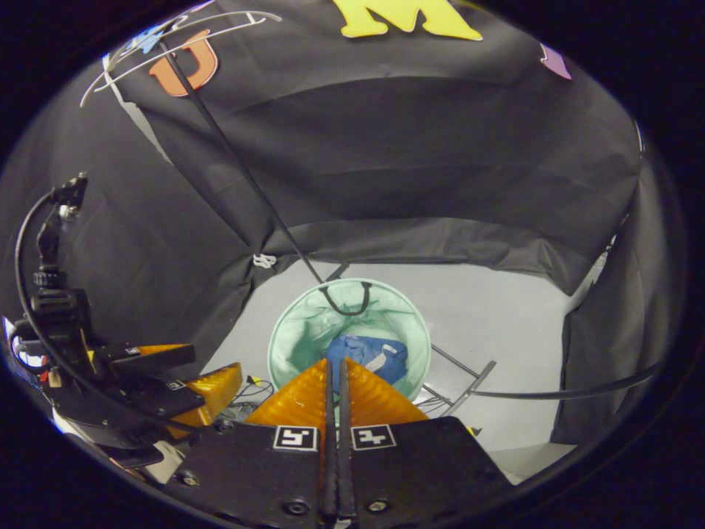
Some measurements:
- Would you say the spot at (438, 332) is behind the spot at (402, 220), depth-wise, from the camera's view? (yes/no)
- no
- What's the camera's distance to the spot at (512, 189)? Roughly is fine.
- roughly 64 cm
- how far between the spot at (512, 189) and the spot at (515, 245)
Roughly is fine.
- roughly 27 cm
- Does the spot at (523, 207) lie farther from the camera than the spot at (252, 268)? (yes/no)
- no
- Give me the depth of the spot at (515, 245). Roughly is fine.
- roughly 79 cm
